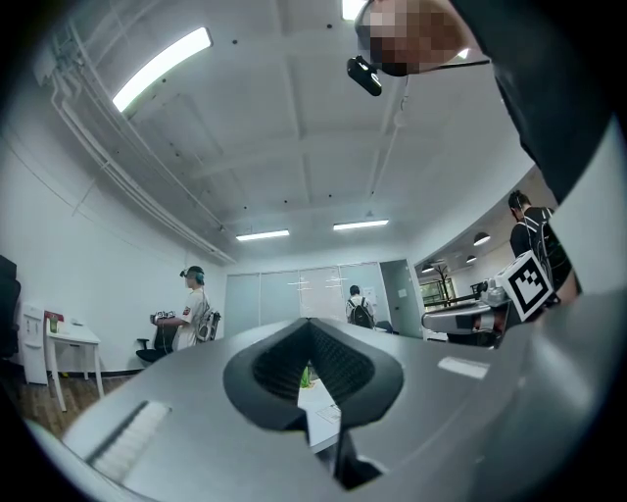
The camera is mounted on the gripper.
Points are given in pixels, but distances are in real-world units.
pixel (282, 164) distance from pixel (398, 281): 15 ft
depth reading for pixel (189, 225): 10 ft
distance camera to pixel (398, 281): 14 ft
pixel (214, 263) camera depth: 13 ft
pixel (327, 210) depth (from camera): 13 ft
